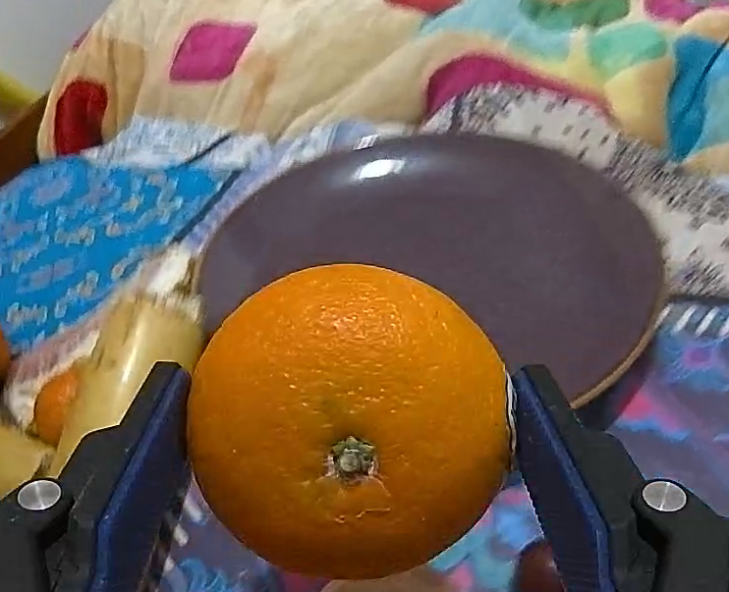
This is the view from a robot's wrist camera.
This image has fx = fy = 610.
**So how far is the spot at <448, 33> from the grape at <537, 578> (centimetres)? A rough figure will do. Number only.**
42

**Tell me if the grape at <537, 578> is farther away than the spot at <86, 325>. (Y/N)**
N

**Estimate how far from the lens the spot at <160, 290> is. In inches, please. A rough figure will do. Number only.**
10

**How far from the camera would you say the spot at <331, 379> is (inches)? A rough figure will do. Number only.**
4

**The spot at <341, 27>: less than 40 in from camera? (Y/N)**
Y

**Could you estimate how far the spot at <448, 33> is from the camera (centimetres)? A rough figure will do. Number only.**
45

